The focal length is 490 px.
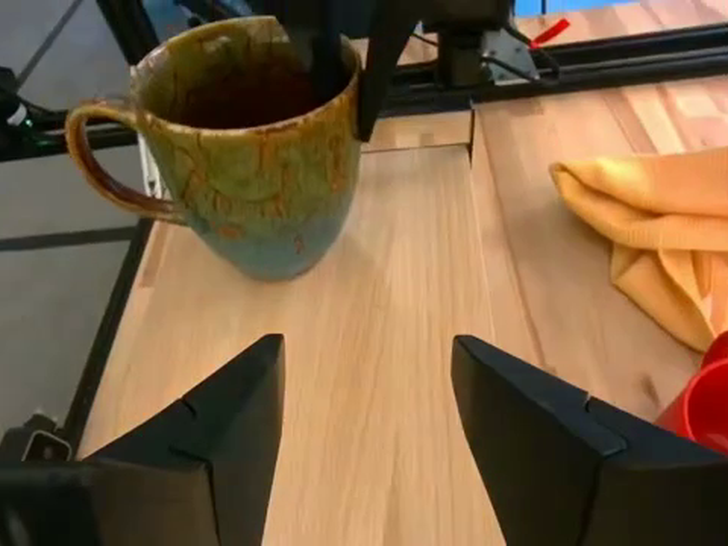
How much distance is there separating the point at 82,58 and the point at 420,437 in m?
2.900

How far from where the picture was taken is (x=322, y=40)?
0.640 feet

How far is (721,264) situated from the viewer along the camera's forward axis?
0.391 m

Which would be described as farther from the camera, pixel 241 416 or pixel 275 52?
pixel 275 52

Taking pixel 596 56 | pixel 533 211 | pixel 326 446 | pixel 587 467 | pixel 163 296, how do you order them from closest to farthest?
pixel 587 467, pixel 326 446, pixel 163 296, pixel 533 211, pixel 596 56

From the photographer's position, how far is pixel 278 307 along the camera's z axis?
10.95 inches

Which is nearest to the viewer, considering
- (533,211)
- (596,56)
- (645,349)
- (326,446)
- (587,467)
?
(587,467)

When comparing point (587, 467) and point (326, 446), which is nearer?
point (587, 467)

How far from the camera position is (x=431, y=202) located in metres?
0.312

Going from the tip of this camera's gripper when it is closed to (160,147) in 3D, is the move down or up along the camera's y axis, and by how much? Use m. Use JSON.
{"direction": "up", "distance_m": 0.072}

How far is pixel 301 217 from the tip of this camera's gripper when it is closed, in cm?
13.7

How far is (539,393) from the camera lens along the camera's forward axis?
0.079 metres

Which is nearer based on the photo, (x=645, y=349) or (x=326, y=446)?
(x=326, y=446)

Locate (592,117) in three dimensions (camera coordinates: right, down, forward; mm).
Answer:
(255, -175, 566)

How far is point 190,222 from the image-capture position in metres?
0.236

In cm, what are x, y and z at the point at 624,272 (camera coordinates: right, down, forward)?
(21.7, -0.1, 42.4)

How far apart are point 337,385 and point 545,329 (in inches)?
9.19

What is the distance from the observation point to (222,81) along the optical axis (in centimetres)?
25.3

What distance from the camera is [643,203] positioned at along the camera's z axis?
0.413 m

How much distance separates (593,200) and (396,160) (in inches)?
7.98

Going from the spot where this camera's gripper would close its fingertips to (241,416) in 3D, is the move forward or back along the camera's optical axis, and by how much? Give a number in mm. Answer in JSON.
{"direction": "back", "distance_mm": 43}

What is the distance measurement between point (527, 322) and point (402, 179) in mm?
176

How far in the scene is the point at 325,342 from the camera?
26.1 cm

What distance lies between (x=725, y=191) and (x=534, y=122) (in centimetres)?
24.0

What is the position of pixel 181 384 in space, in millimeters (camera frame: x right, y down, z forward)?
(-98, 59, 256)

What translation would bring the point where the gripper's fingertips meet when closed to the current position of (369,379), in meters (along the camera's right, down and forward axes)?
(-0.002, 0.034, 0.135)

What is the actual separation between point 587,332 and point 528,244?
0.328 ft
